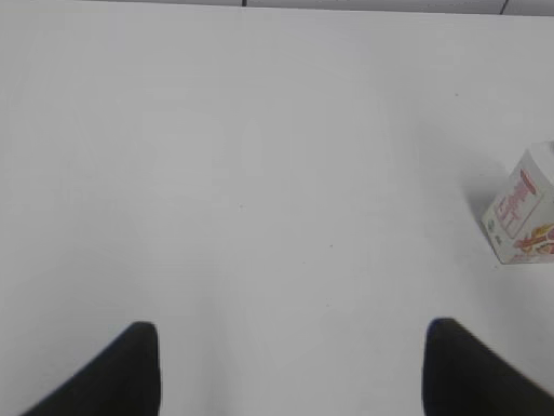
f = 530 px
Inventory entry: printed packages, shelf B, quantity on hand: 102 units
[request] Estimate how far from the lens the point at (121, 240) is. Report lengths in metres.
[reply] 0.434 m.
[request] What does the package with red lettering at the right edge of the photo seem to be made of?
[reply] Thin cardboard or paper
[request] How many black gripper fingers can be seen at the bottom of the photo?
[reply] There are two black gripper fingers.
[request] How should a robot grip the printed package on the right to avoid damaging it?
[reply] Gently, without crushing its sides
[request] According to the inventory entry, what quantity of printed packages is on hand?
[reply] The quantity on hand is 102 units.
